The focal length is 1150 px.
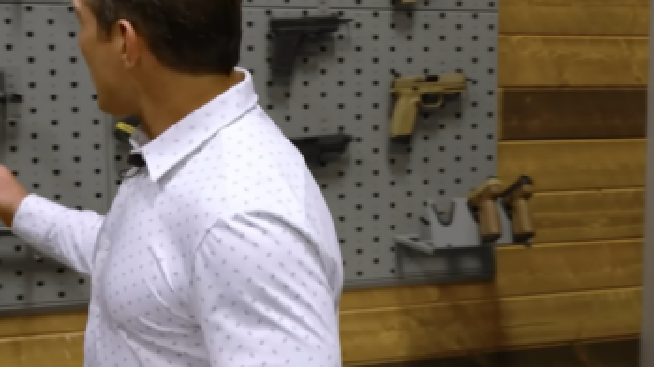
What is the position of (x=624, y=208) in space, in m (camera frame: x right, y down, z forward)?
(0.74, 0.06, 2.83)

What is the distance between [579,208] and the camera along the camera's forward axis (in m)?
2.78

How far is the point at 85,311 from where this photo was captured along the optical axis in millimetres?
2381

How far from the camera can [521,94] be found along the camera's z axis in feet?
8.85

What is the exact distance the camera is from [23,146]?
2310 millimetres

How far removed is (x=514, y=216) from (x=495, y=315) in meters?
0.30

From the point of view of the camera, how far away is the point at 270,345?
1308 millimetres

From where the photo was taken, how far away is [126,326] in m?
1.47

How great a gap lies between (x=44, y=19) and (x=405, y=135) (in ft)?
2.62

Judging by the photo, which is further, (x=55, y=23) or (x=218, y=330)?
(x=55, y=23)

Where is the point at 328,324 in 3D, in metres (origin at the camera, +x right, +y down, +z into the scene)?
(0.00, 0.17, 1.35)

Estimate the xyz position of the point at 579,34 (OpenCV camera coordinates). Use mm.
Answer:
(607, -357, 2751)

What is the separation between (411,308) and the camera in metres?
2.64

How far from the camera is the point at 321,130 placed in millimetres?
2521

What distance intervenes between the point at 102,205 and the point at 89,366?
825 millimetres

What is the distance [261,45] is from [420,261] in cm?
61

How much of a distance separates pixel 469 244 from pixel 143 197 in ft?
4.06

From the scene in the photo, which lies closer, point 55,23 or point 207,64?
point 207,64

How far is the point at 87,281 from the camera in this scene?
93.5 inches

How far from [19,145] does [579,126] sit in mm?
1296

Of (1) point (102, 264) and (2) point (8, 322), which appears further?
(2) point (8, 322)
